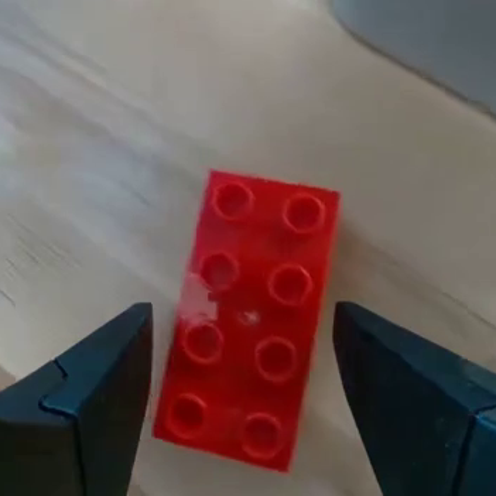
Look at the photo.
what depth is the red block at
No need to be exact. 4 inches
